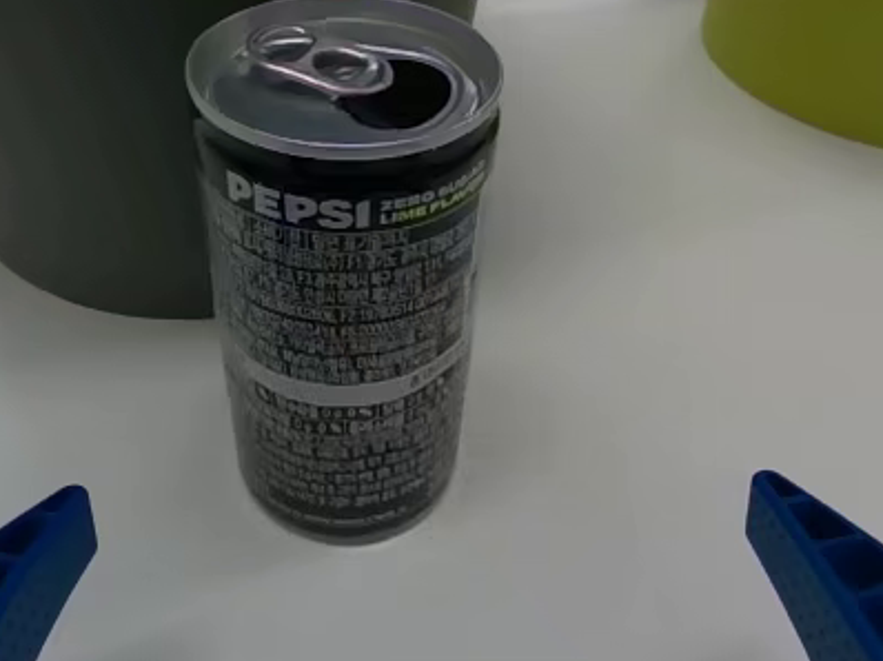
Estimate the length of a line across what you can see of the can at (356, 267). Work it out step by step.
Real size ≈ 4.7 cm
Edge pixels: (211, 267), (475, 267)
Apparent size = 475 - 211 = 264 px
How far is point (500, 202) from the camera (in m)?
0.290
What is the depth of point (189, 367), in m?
0.230
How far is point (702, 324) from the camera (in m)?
0.251
